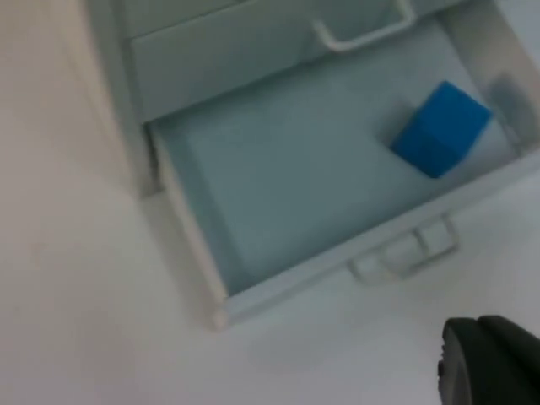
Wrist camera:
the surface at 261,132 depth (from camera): 45.8 centimetres
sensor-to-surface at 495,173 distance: 44.5 centimetres
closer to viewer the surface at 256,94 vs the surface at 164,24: the surface at 164,24
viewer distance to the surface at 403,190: 44.9 centimetres
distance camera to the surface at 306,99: 47.5 centimetres
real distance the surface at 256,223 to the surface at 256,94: 12.4 centimetres
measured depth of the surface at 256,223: 42.4 centimetres
